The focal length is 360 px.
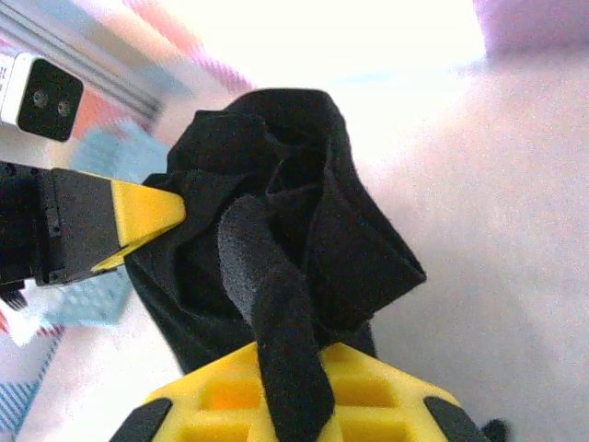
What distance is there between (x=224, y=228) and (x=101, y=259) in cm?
13.4

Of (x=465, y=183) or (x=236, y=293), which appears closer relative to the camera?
(x=236, y=293)

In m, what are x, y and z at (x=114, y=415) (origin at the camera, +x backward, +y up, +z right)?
(-0.444, -0.240, -0.218)

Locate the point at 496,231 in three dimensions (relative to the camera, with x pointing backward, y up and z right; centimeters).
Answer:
(-24.4, -0.6, 14.0)

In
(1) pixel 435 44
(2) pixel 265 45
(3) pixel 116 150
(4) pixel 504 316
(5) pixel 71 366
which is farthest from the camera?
(3) pixel 116 150

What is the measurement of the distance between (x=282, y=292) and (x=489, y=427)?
0.711 feet

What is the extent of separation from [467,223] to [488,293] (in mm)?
51

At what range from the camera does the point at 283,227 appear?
0.322 ft

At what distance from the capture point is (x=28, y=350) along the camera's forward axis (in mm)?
631

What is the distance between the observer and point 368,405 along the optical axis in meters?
0.071

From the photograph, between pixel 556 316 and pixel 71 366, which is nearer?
pixel 556 316

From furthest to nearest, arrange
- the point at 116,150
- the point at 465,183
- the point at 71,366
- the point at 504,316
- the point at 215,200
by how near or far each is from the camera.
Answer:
the point at 116,150 → the point at 71,366 → the point at 465,183 → the point at 504,316 → the point at 215,200

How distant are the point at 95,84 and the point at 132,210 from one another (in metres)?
0.561

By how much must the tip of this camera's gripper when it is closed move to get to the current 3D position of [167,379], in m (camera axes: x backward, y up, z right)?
(-0.312, -0.142, -0.140)

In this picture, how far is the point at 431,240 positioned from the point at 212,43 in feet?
1.099

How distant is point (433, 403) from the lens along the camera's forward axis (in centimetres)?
6.0

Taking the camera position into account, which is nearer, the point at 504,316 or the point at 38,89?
the point at 38,89

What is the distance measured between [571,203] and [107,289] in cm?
51.4

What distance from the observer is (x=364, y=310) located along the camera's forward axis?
8.5 centimetres

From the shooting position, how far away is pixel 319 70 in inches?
15.44

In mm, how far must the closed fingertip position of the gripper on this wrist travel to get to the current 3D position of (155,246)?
132

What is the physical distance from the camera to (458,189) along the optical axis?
269mm

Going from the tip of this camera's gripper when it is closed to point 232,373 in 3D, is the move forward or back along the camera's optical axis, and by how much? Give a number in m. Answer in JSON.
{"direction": "back", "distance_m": 0.020}

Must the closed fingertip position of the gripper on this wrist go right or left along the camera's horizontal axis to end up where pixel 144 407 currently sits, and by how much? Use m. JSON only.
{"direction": "left", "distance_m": 0.026}

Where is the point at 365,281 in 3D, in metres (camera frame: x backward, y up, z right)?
(-0.084, -0.014, 0.018)

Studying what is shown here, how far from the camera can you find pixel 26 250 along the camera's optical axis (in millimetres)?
191

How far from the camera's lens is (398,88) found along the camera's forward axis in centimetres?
33.5
